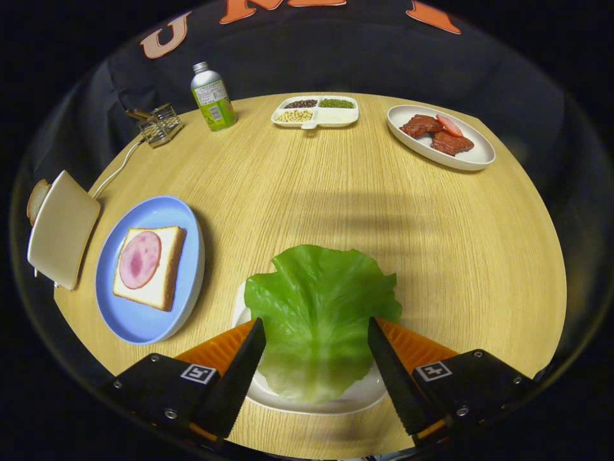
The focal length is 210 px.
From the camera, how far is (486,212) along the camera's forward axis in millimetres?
200

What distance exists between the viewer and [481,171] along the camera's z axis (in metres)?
0.233

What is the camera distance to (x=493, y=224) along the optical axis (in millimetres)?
190

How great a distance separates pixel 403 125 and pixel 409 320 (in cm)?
31.7

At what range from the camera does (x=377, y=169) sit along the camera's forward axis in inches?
9.90

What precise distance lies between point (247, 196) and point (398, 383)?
25.5 centimetres

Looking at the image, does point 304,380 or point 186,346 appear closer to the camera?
point 304,380

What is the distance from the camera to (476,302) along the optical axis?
146 mm

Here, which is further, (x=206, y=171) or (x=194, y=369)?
(x=206, y=171)

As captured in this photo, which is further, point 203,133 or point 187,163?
point 203,133

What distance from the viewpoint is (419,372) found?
0.059 metres

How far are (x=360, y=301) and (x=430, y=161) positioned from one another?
0.819 feet

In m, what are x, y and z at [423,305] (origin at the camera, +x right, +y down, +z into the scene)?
(0.104, 0.076, 0.157)

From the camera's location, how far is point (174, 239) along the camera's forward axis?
0.668ft

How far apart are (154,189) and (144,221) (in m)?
0.102

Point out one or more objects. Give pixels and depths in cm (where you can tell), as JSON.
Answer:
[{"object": "small clear holder", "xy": [161, 124]}, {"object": "blue plate", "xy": [157, 319], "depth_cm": 16.6}, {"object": "green lettuce leaf", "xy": [317, 307], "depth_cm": 13.7}, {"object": "cream toaster", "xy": [61, 230]}, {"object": "green-labelled bottle", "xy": [212, 97], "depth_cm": 28.5}, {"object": "white cord", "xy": [116, 171]}]

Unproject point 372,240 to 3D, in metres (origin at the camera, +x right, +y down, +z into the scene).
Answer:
(0.064, 0.011, 0.199)

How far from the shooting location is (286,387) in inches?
4.28
